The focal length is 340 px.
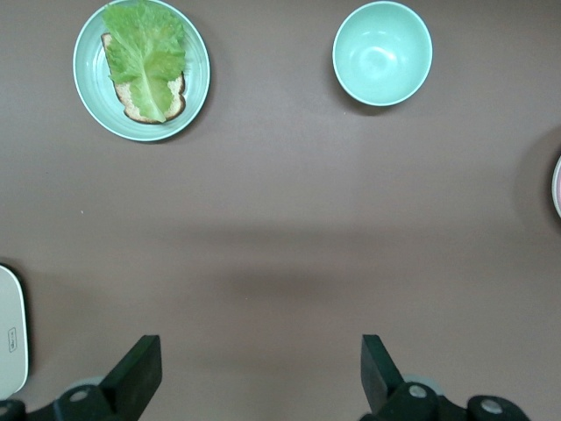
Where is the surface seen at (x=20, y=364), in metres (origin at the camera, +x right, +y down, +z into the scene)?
(-0.433, 0.247, 0.556)

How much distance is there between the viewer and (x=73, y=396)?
0.336ft

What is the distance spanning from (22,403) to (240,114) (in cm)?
46.8

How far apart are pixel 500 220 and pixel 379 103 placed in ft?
0.904

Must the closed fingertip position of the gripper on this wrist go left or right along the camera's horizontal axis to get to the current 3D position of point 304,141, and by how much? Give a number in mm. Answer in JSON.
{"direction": "right", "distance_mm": 43}

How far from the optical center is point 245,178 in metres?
0.533

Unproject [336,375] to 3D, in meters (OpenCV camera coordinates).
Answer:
(0.091, 0.278, 0.582)

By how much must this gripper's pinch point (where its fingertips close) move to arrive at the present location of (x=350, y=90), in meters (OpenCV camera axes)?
(0.105, -0.236, 0.313)

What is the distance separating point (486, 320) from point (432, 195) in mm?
235

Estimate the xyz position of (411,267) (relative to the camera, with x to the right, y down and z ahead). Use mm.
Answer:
(209, 87, 551)

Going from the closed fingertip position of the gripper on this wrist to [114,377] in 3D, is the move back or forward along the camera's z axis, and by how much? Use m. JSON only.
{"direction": "back", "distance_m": 0.048}

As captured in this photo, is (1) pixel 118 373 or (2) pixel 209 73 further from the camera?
(2) pixel 209 73

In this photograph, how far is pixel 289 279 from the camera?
21.90 inches

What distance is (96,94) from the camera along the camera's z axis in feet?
1.654

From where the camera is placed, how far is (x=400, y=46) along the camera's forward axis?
48.4cm

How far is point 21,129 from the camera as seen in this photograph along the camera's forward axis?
52.7cm

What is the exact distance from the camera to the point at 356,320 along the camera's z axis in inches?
22.28

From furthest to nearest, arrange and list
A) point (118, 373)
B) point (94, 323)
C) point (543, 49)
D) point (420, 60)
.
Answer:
point (94, 323) > point (543, 49) > point (420, 60) > point (118, 373)

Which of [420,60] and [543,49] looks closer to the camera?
[420,60]

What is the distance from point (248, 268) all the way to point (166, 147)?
23.1 centimetres

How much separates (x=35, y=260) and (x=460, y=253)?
2.292ft

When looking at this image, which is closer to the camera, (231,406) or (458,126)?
(458,126)

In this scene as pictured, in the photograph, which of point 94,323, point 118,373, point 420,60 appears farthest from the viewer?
point 94,323

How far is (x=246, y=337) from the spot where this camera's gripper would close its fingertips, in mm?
437

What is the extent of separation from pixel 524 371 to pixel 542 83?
471 millimetres

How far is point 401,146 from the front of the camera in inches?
20.60

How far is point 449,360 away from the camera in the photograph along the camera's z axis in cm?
57.5
